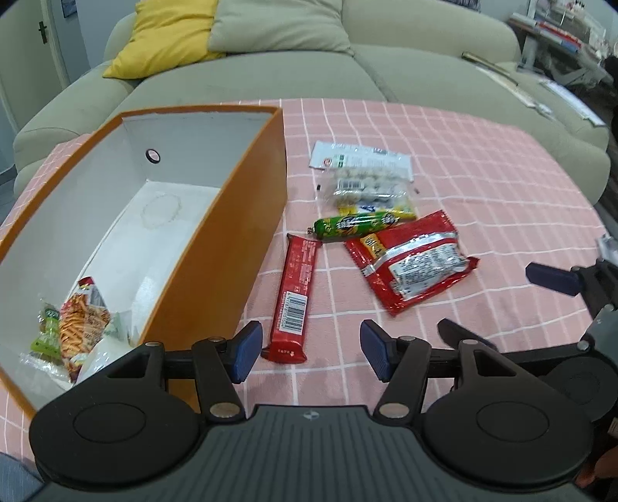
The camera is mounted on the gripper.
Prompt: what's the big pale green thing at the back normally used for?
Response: It's a sofa, used for sitting or lounging on.

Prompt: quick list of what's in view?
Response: sofa, cushions, checked cloth, open box, snack packets, black gripper

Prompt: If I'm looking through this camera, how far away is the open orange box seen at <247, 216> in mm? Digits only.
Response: 208

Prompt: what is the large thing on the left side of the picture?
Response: It's an open box, orange-brown outside and white inside, with a few packets in it.

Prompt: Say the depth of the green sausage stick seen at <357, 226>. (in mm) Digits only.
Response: 279

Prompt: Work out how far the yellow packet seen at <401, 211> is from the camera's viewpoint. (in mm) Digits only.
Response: 300

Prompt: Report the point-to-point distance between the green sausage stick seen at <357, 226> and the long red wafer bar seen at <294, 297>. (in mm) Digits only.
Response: 98

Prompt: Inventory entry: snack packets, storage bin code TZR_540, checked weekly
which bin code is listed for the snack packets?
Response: The snack packets are listed under bin code TZR_540.

